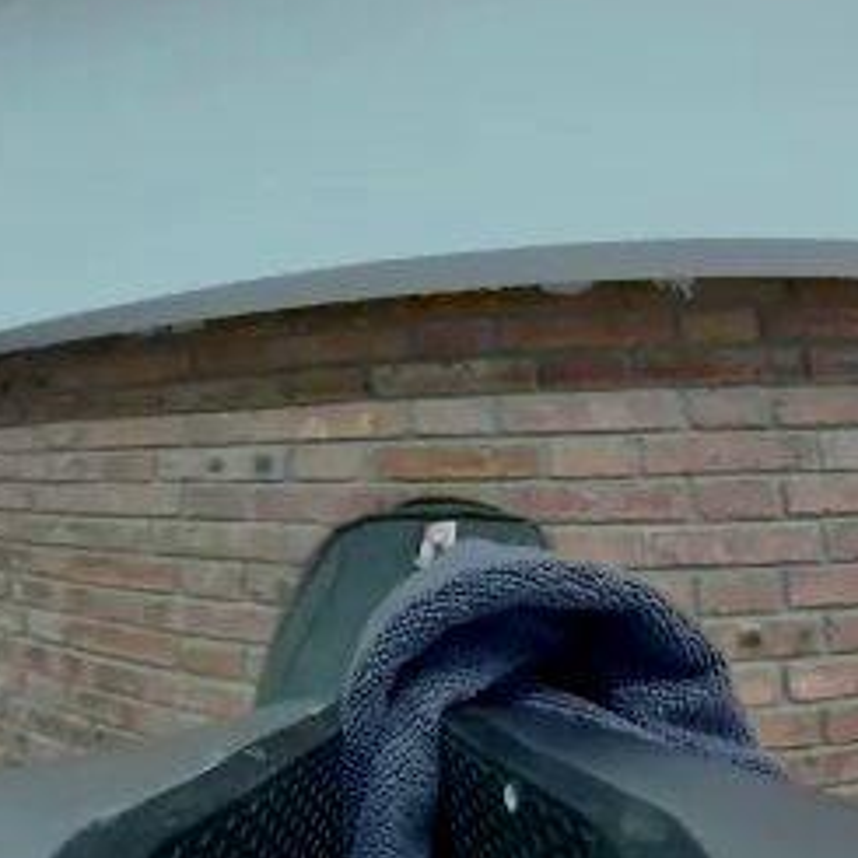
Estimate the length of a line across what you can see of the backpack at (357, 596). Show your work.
True span ≈ 31.2 cm
Endpoints: (264, 663), (486, 505)
Apparent span = √((486 − 264)² + (663 − 505)²) = 272 px
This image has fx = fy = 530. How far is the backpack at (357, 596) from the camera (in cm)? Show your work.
Depth = focal length × true span / apparent span = 530 × 31.2 / 272 = 60.8 cm
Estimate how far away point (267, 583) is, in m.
0.741
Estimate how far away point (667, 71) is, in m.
0.577
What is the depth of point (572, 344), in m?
0.689
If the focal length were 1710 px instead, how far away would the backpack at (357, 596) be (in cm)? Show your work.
Depth = focal length × true span / apparent span = 1710 × 31.2 / 272 = 196.1 cm
